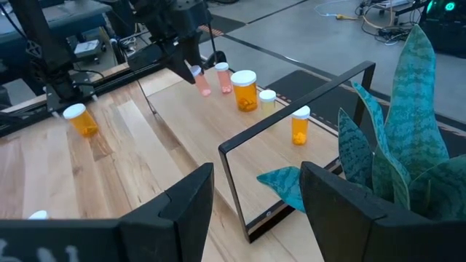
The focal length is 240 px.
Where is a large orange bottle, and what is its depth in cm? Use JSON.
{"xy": [245, 89], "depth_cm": 41.3}
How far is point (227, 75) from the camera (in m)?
0.49
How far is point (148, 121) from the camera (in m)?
0.56
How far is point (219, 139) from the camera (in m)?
0.41
